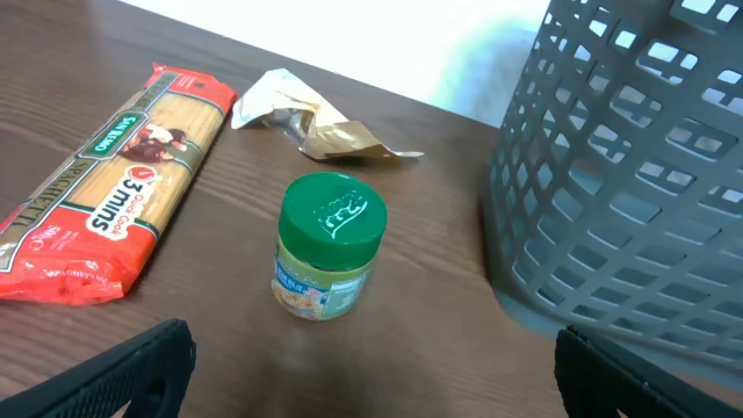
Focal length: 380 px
1. If a card slides sideways across the lens and the crumpled beige pouch at (307, 115) is still visible after the red spaghetti packet at (112, 196) is hidden, which side did the card come from, right or left?
left
2. Scanning the image like a line of Arabic text, which would you come to first, the red spaghetti packet at (112, 196) or the green-lidded jar at (330, 247)?
the green-lidded jar
3. Would the crumpled beige pouch at (307, 115) need a longer hook than the green-lidded jar at (330, 247) to pull it in to the camera?
yes
